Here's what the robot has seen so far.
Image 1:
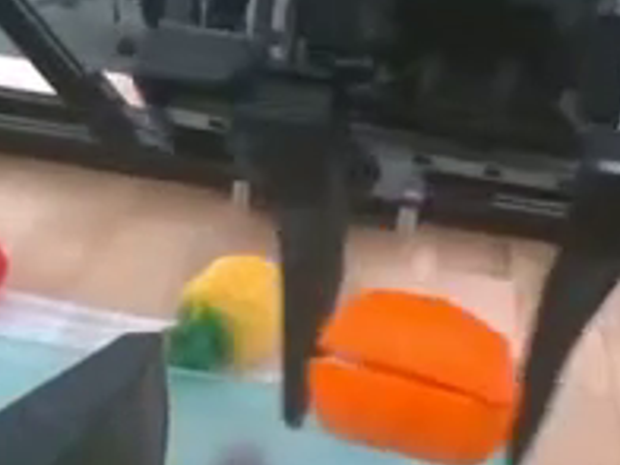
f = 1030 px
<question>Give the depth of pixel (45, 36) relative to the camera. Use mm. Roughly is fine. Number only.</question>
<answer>650</answer>
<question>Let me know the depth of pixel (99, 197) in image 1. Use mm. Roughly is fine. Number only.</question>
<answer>643</answer>
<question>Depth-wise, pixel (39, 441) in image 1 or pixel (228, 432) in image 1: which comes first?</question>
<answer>pixel (39, 441) in image 1</answer>
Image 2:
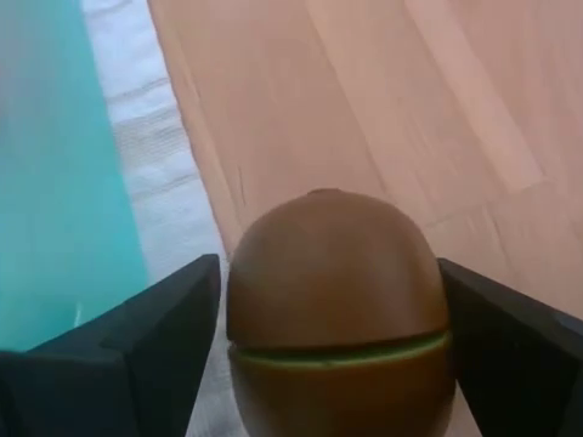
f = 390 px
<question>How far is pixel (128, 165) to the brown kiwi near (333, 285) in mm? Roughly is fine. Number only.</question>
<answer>88</answer>
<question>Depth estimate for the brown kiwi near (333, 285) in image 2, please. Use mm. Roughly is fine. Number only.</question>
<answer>81</answer>
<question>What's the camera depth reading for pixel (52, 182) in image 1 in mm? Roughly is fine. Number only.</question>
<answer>655</answer>
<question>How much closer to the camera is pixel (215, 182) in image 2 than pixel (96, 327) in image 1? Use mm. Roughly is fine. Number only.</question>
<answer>377</answer>
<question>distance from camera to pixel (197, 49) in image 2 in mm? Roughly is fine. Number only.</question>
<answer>143</answer>
